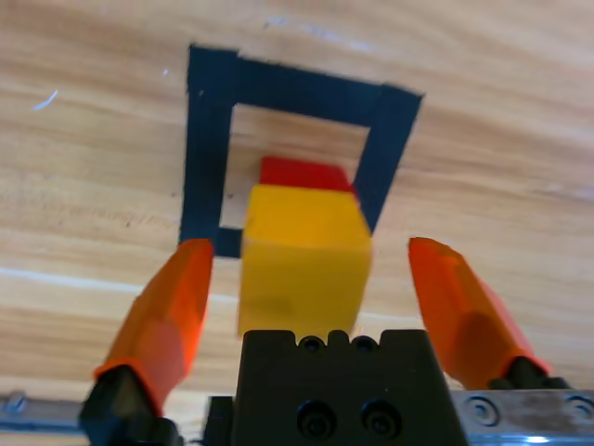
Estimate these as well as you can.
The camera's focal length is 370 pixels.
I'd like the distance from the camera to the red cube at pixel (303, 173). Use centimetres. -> 16.3 centimetres
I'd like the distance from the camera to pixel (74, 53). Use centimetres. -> 14.6 centimetres
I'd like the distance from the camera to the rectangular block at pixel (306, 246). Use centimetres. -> 10.5 centimetres
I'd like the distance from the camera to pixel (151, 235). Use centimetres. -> 19.1 centimetres
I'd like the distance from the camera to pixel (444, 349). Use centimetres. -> 11.7 centimetres
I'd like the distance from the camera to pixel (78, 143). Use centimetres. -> 16.5 centimetres
